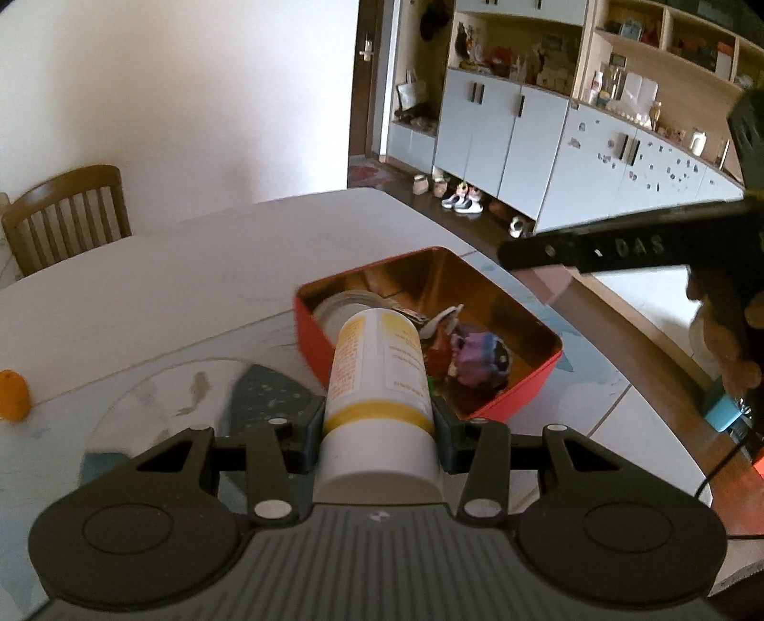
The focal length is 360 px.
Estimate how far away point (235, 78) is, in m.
0.881
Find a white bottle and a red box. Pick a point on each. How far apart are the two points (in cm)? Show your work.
White bottle: at (377, 455), depth ~ 9.6 cm
Red box: at (428, 281), depth ~ 41.3 cm
Difference in the image plane ~ 10.0 cm
Depth difference = 41.3 - 9.6 = 31.7 cm
Distance = sqrt(difference in the image plane**2 + depth difference**2) = sqrt(10.0**2 + 31.7**2) = 33.2 cm
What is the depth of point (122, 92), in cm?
69.1
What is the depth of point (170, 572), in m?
0.039
